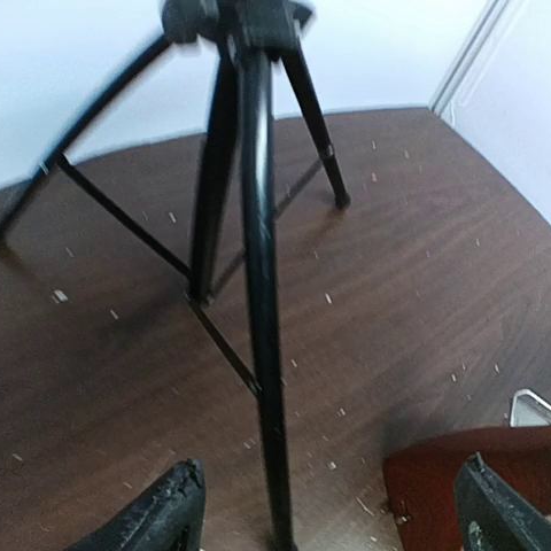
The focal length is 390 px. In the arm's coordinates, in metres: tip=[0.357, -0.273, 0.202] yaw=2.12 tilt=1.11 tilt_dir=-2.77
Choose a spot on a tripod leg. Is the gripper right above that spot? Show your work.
Tripod leg: at (256, 300)
Where the gripper would land: (242, 514)
Error right in the picture ≈ -0.022 m (measured in the arm's xy plane; from this camera angle, the point appears right of the landing spot)
Error up in the picture ≈ 0.077 m
Picture right, in the arm's axes = (cos(yaw), sin(yaw)) = (cos(2.12), sin(2.12)) = (-0.522, 0.853)
Picture up, in the arm's axes = (-sin(yaw), cos(yaw)) = (-0.853, -0.522)
Move = error right · picture right + error up · picture up = -0.022 · (-0.522, 0.853) + 0.077 · (-0.853, -0.522) = (-0.054, -0.059) m
Goal = tip + move = (0.357, -0.273) + (-0.054, -0.059) = (0.303, -0.332) m
Length of the move = √((-0.054)² + (-0.059)²) = 0.080 m
Lined up (within 0.02 m)? 0.080 ≥ 0.02, so no
